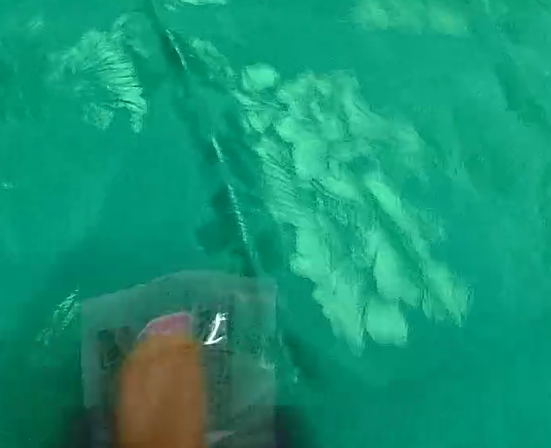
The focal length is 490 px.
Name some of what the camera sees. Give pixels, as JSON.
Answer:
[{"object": "clear-wrapped brown bun", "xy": [164, 446]}]

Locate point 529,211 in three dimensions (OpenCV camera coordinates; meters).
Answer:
(0.096, -0.008, 0.168)

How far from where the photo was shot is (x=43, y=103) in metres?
0.195

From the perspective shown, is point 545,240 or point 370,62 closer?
point 545,240

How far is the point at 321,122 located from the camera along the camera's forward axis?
0.614ft

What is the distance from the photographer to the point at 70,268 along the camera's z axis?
0.149 m

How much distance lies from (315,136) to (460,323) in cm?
8.4

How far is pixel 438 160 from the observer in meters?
0.179

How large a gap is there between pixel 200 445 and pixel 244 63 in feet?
0.523

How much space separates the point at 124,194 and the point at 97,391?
7.0 cm

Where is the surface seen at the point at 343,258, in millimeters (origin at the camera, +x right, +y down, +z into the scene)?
(21, 10, 153)

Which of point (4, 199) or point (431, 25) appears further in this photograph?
point (431, 25)

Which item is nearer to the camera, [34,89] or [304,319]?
[304,319]

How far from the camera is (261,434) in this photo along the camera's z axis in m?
0.119

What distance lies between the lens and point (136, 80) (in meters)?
0.202

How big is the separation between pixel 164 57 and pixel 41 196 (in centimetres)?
8.7

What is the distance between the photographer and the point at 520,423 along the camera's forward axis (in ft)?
0.406

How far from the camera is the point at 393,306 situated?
14.4 centimetres
